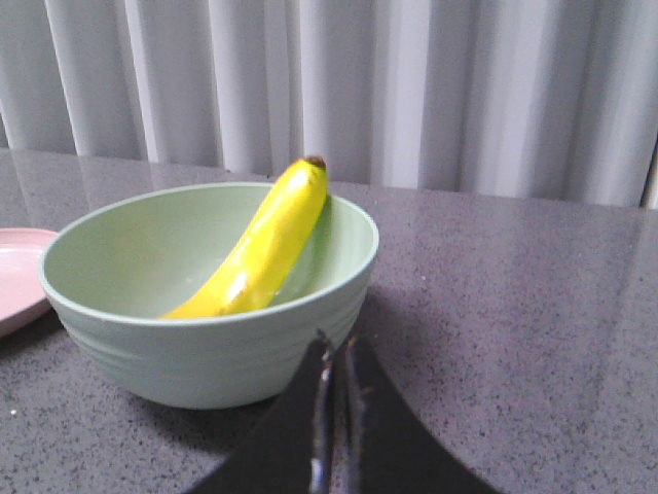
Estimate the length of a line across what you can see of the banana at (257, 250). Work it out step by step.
Real span ≈ 4.3 cm
Opposite edges: (241, 237), (287, 276)
Span in pixels = √((287 - 241)² + (276 - 237)²) = 60 px
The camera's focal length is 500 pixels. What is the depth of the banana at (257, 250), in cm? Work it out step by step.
Distance = focal length · real span / span in pixels = 500 · 4.3 / 60 = 35.8 cm
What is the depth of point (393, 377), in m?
0.331
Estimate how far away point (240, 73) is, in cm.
71.7
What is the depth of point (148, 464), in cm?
26.6
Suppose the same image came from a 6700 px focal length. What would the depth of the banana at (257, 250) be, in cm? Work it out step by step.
Distance = focal length · real span / span in pixels = 6700 · 4.3 / 60 = 480.2 cm
